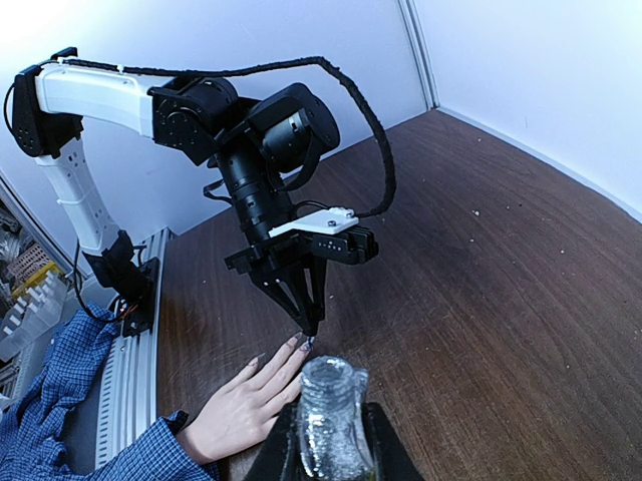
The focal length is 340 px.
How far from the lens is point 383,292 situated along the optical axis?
1.369ft

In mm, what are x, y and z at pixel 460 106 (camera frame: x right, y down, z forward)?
(308, -300, 696)

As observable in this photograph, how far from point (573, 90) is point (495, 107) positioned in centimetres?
21.0

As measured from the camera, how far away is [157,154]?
67.7 cm

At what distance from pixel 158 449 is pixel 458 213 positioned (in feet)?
1.60

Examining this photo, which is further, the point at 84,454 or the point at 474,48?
the point at 474,48

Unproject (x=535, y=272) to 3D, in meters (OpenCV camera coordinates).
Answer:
(0.250, 0.040, 0.352)

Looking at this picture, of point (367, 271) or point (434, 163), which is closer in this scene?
point (367, 271)

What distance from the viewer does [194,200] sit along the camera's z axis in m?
0.77

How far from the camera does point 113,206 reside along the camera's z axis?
696 millimetres

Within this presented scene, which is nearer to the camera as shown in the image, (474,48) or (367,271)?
(367,271)

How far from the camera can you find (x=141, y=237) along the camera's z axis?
2.531ft

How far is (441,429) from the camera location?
27.1 centimetres

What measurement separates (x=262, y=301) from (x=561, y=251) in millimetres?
411

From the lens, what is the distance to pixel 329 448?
6.8 cm

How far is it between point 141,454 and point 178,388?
13.1cm

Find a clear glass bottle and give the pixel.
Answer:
(327, 401)

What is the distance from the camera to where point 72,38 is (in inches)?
18.26
